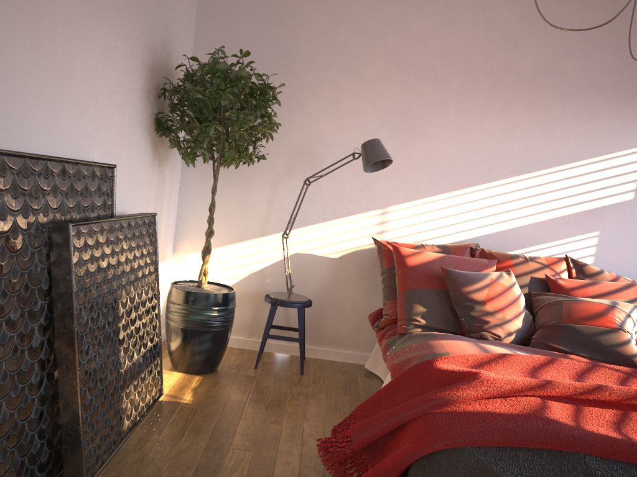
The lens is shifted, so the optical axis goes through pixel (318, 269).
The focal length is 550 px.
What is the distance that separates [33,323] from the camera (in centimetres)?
191

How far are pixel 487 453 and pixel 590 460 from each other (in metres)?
0.35

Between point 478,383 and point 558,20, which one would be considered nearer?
point 478,383

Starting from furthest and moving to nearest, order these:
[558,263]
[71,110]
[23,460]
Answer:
[558,263]
[71,110]
[23,460]

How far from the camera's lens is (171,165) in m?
3.74

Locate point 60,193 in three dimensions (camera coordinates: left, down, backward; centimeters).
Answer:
(95, -28, -203)

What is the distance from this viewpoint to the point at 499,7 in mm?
3826

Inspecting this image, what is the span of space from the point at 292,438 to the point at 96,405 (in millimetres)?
990

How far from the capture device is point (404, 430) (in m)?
2.17

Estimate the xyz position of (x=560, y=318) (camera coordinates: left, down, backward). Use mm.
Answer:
(-1401, 288, -3194)

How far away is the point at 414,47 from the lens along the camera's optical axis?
3867mm

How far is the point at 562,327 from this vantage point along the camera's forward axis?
10.3 ft

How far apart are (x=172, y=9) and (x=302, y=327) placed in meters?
2.15

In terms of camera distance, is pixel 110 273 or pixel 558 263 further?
pixel 558 263

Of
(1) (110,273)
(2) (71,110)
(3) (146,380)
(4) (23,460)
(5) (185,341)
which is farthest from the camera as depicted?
(5) (185,341)

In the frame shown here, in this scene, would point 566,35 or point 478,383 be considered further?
point 566,35

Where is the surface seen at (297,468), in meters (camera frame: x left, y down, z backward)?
(0.09, 0.90, -2.49)

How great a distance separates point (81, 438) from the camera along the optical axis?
6.81 feet

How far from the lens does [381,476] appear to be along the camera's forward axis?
2017 mm

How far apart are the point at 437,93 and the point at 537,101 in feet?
2.35

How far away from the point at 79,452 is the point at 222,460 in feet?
2.07

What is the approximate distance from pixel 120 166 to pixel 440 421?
6.54 feet

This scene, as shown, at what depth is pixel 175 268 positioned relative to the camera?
13.5ft
